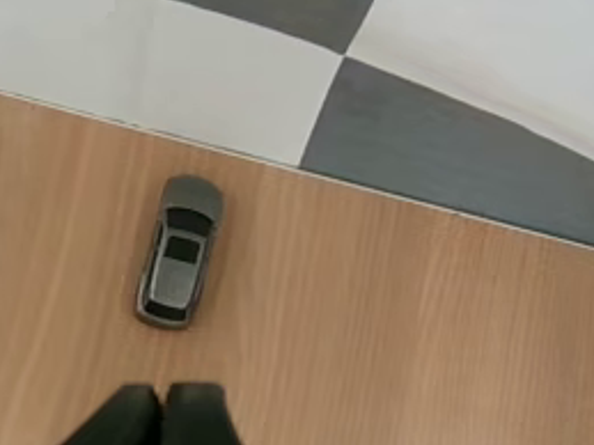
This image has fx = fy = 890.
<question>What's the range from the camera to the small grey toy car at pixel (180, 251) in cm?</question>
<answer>Approx. 37.2 cm</answer>
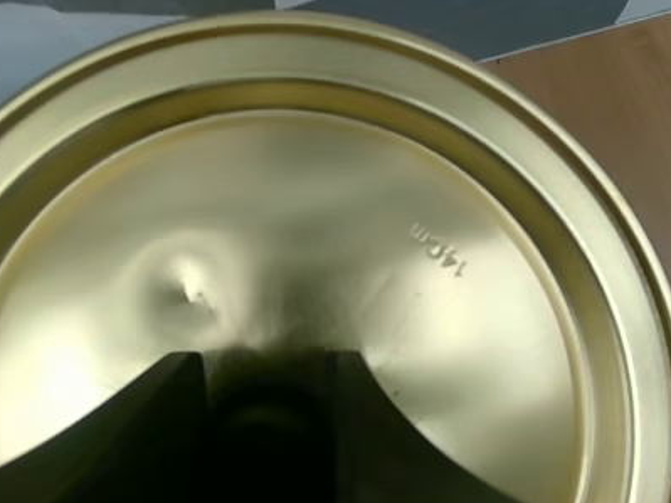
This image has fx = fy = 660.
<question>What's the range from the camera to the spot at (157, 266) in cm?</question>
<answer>Approx. 14.7 cm</answer>
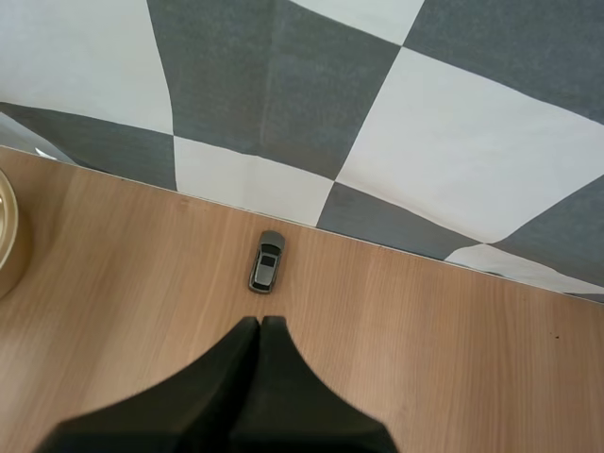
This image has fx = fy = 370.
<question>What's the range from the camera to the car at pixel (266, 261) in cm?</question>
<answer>Approx. 37.2 cm</answer>
